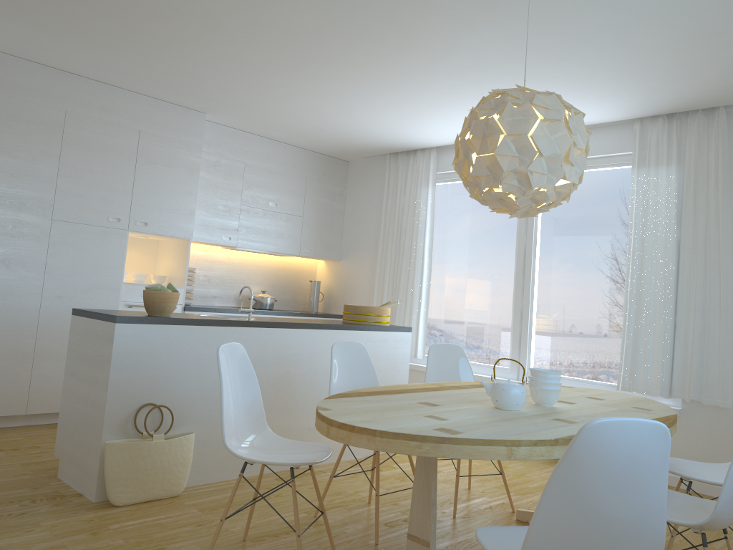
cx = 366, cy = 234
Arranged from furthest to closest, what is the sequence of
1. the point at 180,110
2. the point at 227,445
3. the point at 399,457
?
the point at 180,110, the point at 399,457, the point at 227,445

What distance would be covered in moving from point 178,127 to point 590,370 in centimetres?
404

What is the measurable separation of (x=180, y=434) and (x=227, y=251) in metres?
3.23

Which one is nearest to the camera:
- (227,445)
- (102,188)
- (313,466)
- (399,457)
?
(227,445)

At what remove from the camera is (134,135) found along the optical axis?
5284mm

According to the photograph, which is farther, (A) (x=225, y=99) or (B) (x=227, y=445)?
(A) (x=225, y=99)

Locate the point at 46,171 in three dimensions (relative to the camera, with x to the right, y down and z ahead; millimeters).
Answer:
(-2417, -480, 4790)

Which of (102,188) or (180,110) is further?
(180,110)

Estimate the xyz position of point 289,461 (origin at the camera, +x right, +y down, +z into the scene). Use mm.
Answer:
(-315, 927, 2594)

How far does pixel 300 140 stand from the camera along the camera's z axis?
21.3 ft

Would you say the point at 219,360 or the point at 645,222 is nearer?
the point at 219,360

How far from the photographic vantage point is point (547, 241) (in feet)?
18.1

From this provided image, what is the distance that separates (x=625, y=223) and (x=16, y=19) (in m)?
4.58

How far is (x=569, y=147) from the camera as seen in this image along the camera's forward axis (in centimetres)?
280

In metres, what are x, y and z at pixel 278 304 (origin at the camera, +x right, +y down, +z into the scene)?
(-0.98, 0.78, 7.06)

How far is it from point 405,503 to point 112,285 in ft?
9.71

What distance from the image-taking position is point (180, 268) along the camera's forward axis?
18.7ft

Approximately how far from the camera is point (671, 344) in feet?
14.8

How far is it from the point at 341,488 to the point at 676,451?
2451mm

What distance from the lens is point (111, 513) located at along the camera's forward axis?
3108 millimetres

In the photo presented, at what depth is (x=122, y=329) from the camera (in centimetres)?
335

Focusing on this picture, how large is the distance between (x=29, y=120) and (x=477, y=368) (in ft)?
13.9

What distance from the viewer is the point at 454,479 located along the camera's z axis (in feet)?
13.8
